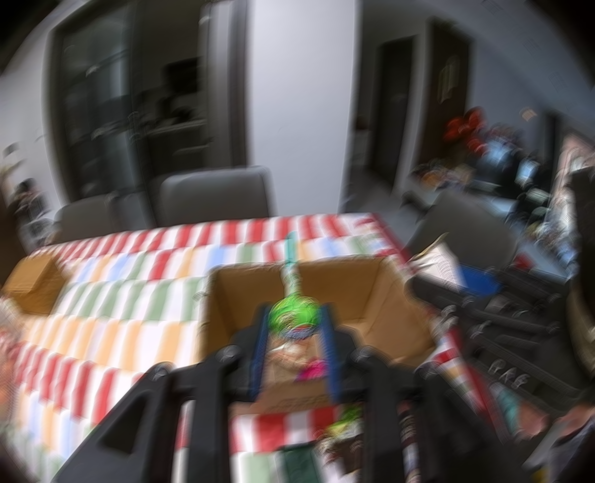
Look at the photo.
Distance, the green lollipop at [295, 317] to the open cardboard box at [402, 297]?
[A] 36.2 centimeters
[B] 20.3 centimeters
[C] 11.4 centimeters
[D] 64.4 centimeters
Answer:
[B]
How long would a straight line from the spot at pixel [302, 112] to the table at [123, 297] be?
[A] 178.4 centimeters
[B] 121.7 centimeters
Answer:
[B]
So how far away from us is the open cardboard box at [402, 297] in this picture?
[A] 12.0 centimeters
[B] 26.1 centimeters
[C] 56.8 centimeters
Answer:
[B]
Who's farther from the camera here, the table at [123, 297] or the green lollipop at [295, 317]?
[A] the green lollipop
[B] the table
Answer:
[B]
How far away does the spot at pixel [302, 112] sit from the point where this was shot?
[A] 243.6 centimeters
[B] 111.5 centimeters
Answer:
[B]
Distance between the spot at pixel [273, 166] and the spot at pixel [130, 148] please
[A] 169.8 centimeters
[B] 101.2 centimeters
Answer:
[B]
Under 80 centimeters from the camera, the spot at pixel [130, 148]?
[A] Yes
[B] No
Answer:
[B]
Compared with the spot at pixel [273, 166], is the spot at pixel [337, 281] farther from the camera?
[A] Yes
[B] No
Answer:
[B]
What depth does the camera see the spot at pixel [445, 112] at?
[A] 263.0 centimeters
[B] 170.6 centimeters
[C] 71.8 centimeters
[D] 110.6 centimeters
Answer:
[B]
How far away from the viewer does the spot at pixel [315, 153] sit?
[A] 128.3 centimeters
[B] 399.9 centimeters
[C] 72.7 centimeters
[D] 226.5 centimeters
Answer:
[A]
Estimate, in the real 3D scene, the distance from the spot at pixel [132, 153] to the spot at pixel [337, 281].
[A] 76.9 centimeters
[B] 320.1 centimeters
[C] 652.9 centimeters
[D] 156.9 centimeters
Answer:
[D]
